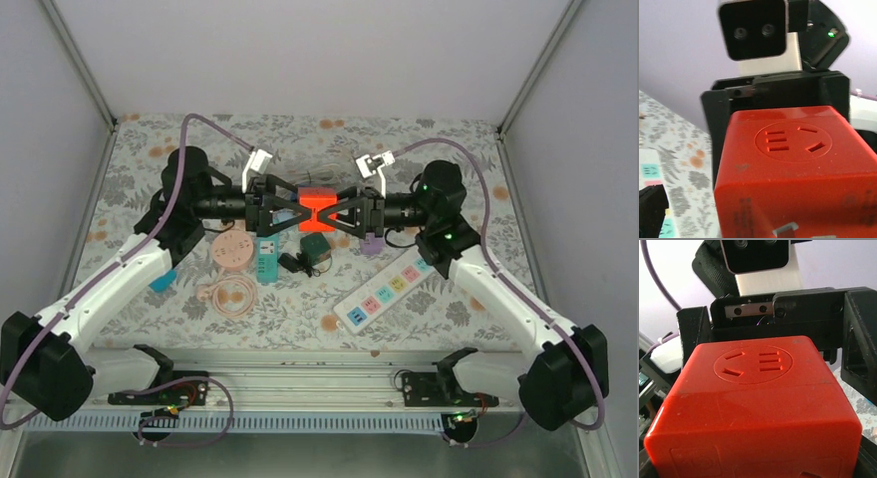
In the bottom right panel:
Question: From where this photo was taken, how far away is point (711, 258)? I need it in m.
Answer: About 0.211 metres.

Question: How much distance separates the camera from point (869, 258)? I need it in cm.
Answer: It's about 60.4 centimetres away.

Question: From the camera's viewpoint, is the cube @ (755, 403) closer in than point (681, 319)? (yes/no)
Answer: yes

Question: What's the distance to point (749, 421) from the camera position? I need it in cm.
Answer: It's about 6.3 centimetres away.

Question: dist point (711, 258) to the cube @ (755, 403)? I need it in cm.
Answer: The distance is about 18.9 centimetres.

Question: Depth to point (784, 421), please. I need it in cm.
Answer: Its depth is about 6.2 centimetres.

